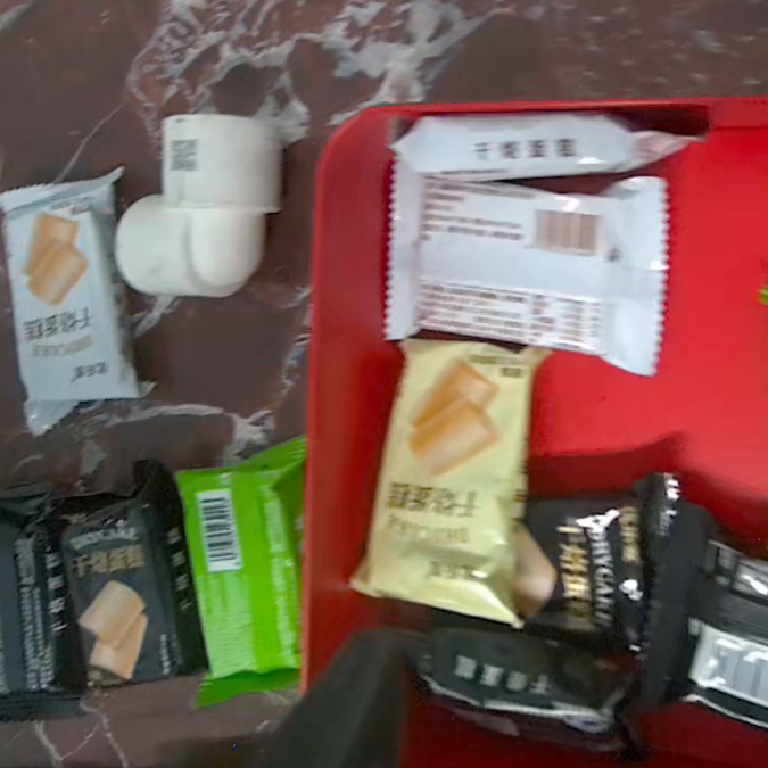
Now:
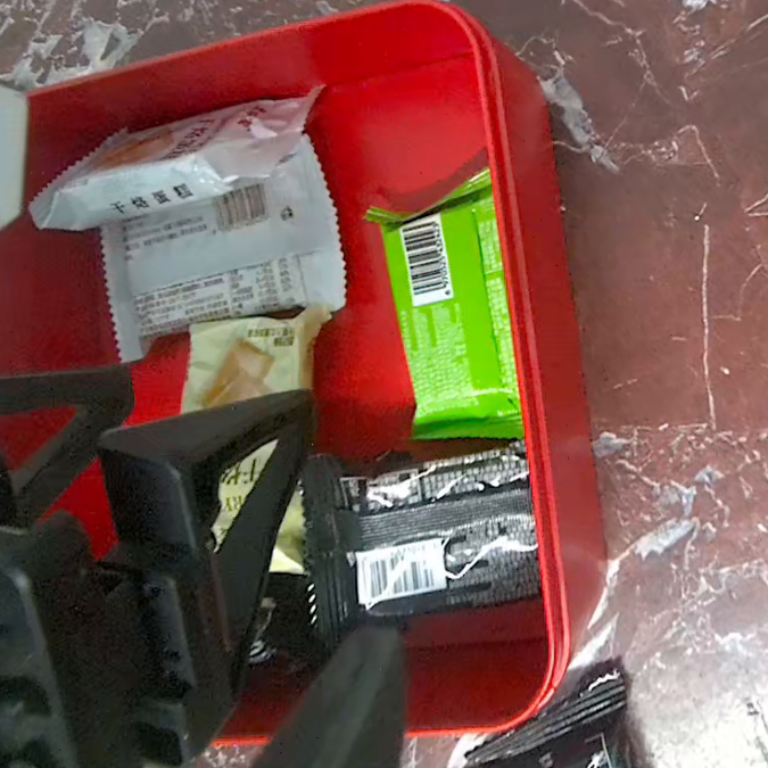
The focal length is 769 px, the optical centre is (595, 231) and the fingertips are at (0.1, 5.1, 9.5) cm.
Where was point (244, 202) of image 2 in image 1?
[573, 228]
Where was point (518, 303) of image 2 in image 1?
out of view
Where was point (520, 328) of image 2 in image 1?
out of view
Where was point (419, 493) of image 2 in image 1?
out of view
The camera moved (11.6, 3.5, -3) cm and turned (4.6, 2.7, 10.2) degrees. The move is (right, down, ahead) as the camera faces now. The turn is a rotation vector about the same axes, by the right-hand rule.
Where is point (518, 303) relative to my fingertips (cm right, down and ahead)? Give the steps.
Same point in image 1: out of view, so can't triangulate
Depth by eye ≈ 20.6 cm
Right of the camera = (x - centre x) * depth / focal length = (518 - 595) * 20.6 / 769 = -2.1 cm
Down from the camera = (y - centre y) * depth / focal length = (303 - 231) * 20.6 / 769 = 1.9 cm
Offset = (right, down, depth) - fingertips = (-2.1, 1.9, 20.6) - (0.1, 5.1, 9.5) = (-2.2, -3.2, 11.1) cm
Is that point where the fingertips would close? no
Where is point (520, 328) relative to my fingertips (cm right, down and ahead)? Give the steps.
Same point in image 1: out of view, so can't triangulate
Depth by eye ≈ 20.5 cm
Right of the camera ≈ -2.0 cm
Down from the camera ≈ 2.4 cm
Offset = (right, down, depth) - fingertips = (-2.0, 2.4, 20.5) - (0.1, 5.1, 9.5) = (-2.1, -2.7, 11.0) cm
Is that point where the fingertips would close? no
